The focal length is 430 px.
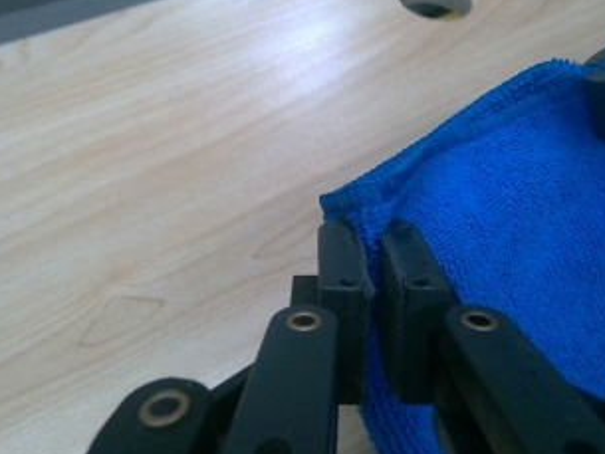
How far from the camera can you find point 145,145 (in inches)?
8.07

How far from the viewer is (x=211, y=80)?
0.757 feet

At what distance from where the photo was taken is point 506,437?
50 mm

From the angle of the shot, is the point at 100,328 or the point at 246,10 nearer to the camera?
the point at 100,328

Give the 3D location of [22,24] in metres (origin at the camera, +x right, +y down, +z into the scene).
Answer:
(-0.756, -0.547, 1.188)

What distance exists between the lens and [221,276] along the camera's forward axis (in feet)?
0.56

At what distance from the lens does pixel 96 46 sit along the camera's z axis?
0.799 ft

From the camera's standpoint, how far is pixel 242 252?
0.18 metres

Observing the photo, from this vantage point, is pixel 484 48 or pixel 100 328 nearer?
pixel 100 328

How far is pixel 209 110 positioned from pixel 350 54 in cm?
8.8

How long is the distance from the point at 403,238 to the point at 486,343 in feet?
0.11

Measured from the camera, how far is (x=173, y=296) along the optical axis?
0.542 ft

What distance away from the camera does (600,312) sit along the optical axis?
14.7cm

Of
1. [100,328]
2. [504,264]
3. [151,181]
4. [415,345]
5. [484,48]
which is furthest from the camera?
[484,48]

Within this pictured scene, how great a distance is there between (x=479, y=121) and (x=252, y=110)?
116 mm

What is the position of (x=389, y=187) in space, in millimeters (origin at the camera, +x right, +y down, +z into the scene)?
(23, -10, 110)

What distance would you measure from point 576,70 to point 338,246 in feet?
0.36
